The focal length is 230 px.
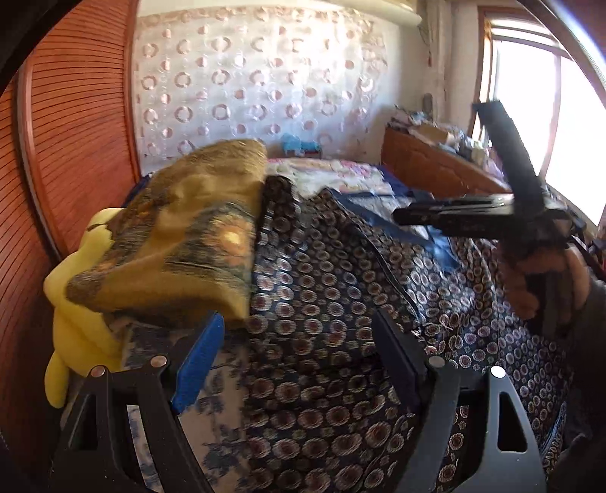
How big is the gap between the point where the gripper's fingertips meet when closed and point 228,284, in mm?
54

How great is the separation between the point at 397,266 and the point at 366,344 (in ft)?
0.378

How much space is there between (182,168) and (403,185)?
4.214ft

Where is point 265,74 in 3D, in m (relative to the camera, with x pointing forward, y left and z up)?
(1.437, 0.253, 1.429)

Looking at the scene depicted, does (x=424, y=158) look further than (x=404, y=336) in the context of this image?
Yes

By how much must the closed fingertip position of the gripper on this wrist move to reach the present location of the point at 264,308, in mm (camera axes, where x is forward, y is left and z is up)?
(46, 25, -6)

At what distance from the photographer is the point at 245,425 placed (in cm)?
12.3

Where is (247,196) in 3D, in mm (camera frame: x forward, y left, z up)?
(237, 52, 62)

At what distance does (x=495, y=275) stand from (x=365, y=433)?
0.288 metres

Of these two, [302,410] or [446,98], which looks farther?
[446,98]

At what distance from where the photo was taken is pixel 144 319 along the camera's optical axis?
0.149m

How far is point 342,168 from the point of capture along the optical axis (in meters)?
1.315

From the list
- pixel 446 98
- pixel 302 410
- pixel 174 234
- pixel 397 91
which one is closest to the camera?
pixel 302 410

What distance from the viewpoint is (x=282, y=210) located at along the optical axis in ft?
0.765

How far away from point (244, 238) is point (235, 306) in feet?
0.205

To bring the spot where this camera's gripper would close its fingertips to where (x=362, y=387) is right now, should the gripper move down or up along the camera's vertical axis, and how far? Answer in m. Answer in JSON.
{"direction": "down", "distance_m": 0.057}

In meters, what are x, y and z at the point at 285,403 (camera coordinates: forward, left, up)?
(0.130, 0.007, -0.096)

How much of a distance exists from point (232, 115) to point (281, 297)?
188.7cm

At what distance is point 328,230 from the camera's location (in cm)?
29.2

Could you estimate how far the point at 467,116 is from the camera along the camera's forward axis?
1308 millimetres

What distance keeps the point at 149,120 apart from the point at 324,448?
2.166 meters

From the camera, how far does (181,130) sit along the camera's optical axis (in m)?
1.552

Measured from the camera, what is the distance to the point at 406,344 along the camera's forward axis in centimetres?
8.0

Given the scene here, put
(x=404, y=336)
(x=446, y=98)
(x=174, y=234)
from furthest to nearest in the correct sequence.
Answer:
(x=446, y=98), (x=174, y=234), (x=404, y=336)

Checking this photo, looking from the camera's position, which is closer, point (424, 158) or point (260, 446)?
point (260, 446)

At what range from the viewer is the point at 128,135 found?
76.8 centimetres

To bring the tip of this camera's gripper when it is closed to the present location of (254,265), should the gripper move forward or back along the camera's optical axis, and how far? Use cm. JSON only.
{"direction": "forward", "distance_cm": 6.0}
